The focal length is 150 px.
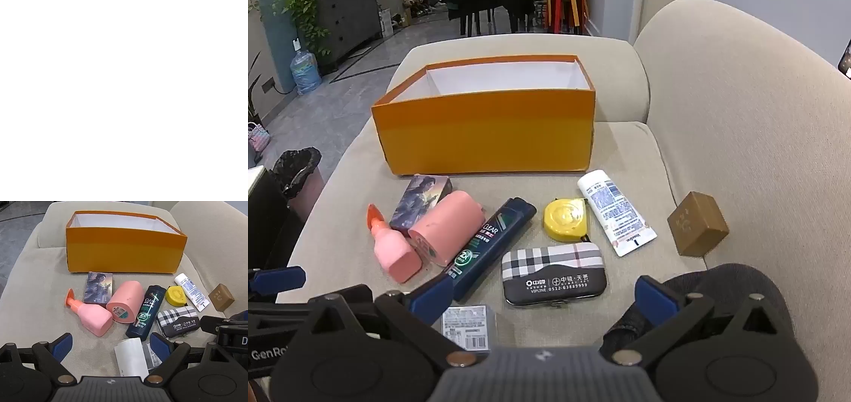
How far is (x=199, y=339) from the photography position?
30.1 centimetres

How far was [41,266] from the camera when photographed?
0.36m

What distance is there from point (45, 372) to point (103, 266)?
30.4 cm

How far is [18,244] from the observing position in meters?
1.05

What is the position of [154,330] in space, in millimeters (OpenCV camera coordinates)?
(60, 57, 295)

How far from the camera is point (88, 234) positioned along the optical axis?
278 mm

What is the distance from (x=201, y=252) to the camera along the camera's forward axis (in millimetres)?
491

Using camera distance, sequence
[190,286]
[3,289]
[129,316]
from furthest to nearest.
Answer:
[3,289], [190,286], [129,316]

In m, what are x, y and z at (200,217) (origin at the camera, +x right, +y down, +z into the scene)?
(0.317, -0.335, 0.495)

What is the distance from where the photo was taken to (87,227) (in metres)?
0.27

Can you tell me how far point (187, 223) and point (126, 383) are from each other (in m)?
0.68

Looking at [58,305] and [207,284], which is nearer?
[58,305]

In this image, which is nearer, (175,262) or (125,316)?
(125,316)

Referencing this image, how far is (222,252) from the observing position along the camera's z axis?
408mm

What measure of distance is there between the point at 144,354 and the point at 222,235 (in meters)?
0.47

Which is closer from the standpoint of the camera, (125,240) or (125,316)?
(125,316)

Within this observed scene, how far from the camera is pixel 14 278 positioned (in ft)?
1.06

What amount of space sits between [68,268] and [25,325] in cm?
16.1

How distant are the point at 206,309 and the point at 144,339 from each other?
0.706 ft

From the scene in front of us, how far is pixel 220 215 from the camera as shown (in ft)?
1.35

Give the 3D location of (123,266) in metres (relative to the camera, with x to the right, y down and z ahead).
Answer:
(0.000, -0.083, 0.352)

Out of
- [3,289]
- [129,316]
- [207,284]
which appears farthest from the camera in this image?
[3,289]

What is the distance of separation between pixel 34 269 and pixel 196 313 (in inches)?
16.91
